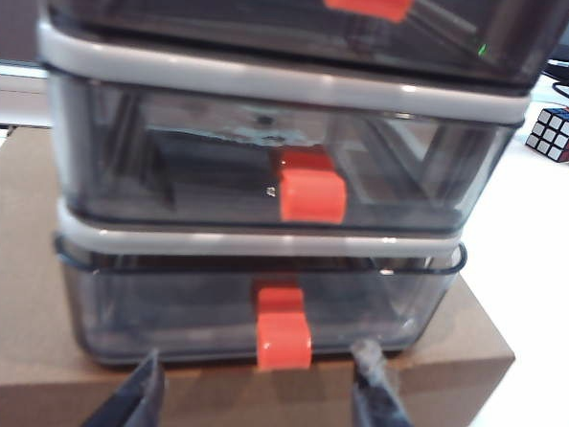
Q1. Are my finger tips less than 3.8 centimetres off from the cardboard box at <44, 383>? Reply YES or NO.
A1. NO

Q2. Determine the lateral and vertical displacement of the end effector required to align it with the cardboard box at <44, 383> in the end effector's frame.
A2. 7.5 centimetres to the left / 4.3 centimetres down

